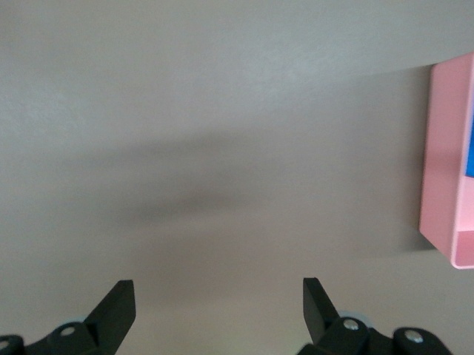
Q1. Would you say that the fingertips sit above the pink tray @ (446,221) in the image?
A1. no

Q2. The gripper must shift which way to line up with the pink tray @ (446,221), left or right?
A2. right

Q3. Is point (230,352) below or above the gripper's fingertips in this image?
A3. below

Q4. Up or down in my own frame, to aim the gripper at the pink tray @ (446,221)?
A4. down

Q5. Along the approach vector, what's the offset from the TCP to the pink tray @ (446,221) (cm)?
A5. ~27.7 centimetres

